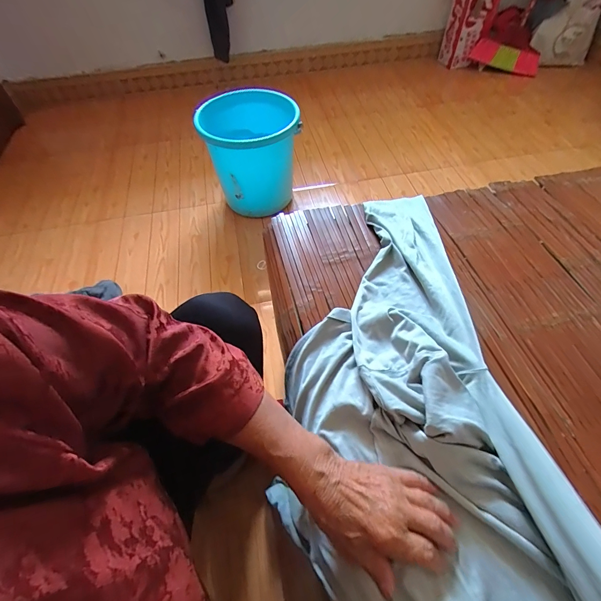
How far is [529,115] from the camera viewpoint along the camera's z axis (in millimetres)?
1531

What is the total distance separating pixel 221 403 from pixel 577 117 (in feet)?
6.542

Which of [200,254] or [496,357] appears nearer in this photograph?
[496,357]

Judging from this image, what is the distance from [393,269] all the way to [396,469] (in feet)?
0.966

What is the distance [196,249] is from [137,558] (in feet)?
3.220

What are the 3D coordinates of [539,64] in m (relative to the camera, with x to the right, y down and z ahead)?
(1.245, -1.228, 1.743)

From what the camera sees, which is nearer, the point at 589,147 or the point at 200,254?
the point at 200,254

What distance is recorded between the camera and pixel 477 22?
1.626m

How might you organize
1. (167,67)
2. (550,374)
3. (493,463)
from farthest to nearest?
(167,67) → (550,374) → (493,463)

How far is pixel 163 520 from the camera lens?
28.2cm

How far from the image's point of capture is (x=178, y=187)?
1276mm

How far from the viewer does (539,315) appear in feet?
1.586

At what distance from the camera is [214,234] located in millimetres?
1175

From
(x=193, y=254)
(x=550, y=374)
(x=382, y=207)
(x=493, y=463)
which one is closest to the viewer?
(x=493, y=463)

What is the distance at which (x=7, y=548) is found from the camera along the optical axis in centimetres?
17.9

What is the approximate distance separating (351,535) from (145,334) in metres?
0.259

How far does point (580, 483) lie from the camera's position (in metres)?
0.366

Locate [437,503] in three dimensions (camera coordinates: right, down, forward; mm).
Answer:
(137, 203, 336)

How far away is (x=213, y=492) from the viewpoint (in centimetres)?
69.9

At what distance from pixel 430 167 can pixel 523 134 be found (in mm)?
524

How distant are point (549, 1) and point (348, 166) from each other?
4.373 feet

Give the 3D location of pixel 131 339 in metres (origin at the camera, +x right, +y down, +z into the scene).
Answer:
(-0.148, 0.034, 0.293)

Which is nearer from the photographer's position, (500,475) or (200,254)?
(500,475)
